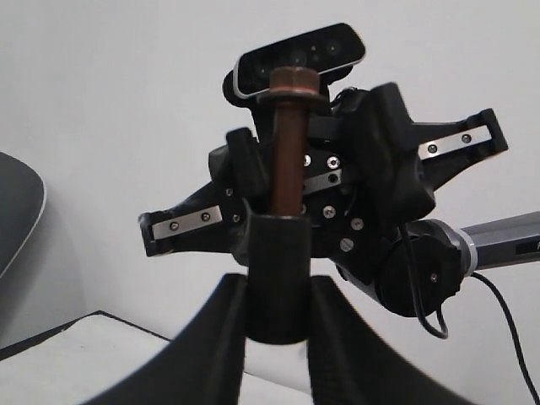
**Question:** Which has the larger distance to the camera, point x=346, y=245 or point x=463, y=180?
**Answer:** point x=463, y=180

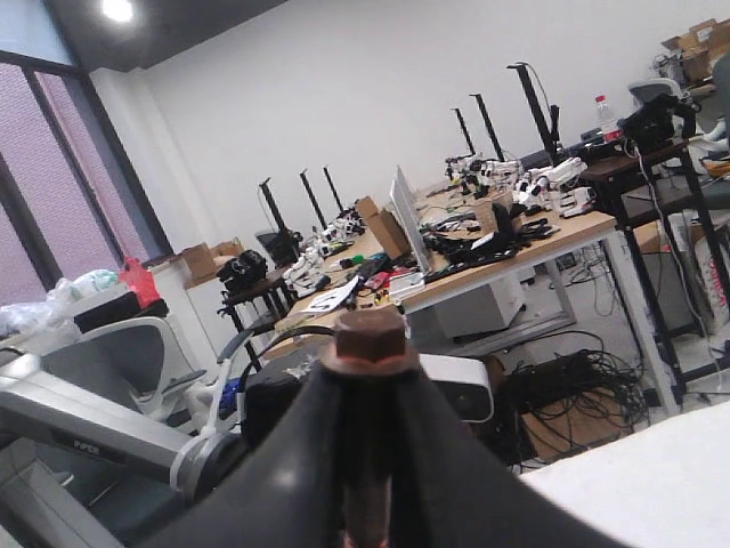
**Question:** Which has the larger distance to the camera, point x=355, y=226 or point x=91, y=142?
**Answer:** point x=91, y=142

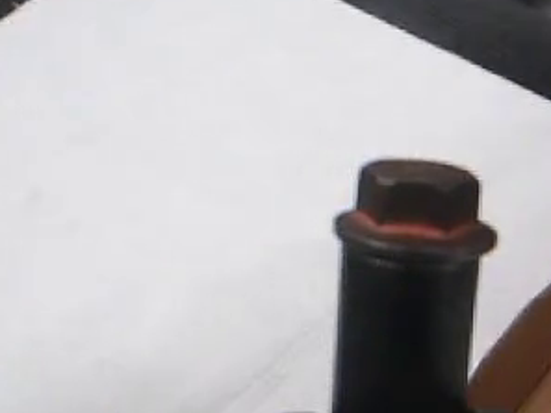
**Question:** Which has the larger distance to the camera, point x=522, y=345 or point x=25, y=299?
**Answer:** point x=25, y=299

